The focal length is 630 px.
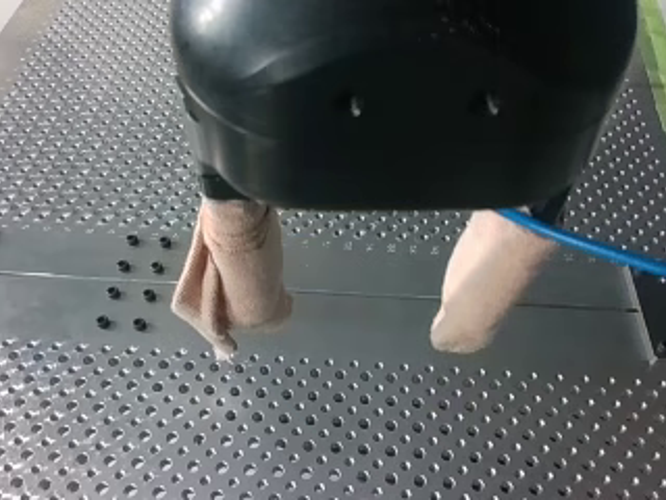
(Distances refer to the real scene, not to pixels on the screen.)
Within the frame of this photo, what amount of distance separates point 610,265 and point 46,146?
0.57 m

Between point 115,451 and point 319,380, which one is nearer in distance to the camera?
point 115,451

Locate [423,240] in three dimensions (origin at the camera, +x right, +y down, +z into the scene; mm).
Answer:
(85, -9, 593)

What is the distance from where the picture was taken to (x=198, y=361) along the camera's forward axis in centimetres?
50.4

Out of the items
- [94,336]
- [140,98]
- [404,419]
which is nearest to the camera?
[404,419]

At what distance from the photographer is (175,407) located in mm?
478

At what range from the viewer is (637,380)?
49.9cm

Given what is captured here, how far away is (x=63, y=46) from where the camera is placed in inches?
31.15

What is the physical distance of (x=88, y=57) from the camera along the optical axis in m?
0.78

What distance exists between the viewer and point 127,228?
23.52 inches

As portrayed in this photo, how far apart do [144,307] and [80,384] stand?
0.269 feet

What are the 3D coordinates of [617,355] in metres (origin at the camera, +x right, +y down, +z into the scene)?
(0.231, 0.086, 0.514)

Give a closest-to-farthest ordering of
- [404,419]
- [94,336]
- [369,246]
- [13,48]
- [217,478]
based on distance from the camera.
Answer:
[217,478]
[404,419]
[94,336]
[369,246]
[13,48]

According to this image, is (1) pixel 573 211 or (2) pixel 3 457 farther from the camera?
(1) pixel 573 211

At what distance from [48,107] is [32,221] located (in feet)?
0.59

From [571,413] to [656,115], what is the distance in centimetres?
40.7

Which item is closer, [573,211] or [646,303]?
[646,303]

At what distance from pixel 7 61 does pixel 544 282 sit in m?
0.67

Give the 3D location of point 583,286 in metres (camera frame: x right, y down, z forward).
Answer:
(0.221, 0.032, 0.559)

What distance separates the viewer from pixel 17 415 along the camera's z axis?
1.552ft

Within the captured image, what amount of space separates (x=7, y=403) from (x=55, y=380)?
37 mm

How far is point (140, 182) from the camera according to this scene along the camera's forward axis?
639 millimetres

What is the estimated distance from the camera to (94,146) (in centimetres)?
67.3
